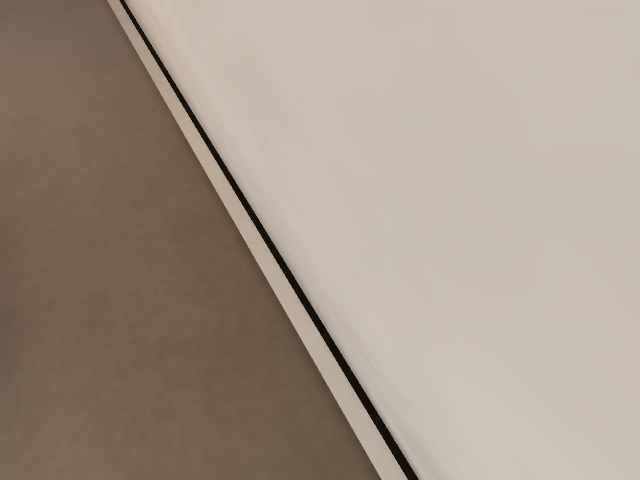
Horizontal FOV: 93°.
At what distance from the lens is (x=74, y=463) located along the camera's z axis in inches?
37.36

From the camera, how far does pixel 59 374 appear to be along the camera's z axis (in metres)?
1.058

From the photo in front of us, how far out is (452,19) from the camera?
6.7cm

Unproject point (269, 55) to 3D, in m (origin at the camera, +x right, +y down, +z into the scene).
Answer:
(-0.029, -0.107, 0.177)

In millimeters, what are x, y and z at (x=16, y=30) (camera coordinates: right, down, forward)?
(-1879, -1297, 1895)

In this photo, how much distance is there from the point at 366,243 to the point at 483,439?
0.477 feet

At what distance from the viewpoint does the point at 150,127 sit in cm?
151.3

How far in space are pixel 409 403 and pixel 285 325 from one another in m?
0.769

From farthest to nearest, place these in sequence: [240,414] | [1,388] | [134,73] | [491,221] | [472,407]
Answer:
[134,73] → [1,388] → [240,414] → [472,407] → [491,221]

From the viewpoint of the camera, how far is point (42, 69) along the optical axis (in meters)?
1.731

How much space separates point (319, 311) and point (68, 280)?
1024 mm

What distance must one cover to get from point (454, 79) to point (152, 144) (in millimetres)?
1678

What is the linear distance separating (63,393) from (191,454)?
1.633 feet

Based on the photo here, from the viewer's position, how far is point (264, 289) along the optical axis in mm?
1151

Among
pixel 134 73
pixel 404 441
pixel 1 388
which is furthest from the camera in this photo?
pixel 134 73

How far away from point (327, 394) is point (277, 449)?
217 mm

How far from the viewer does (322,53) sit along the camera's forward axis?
0.123 meters

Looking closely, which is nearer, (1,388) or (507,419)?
(507,419)

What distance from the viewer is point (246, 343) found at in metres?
1.073

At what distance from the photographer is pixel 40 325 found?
3.710ft

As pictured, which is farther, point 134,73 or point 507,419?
point 134,73

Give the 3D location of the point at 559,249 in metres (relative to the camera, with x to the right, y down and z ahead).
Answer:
(0.057, 0.002, 0.073)

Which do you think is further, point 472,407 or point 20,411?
point 20,411
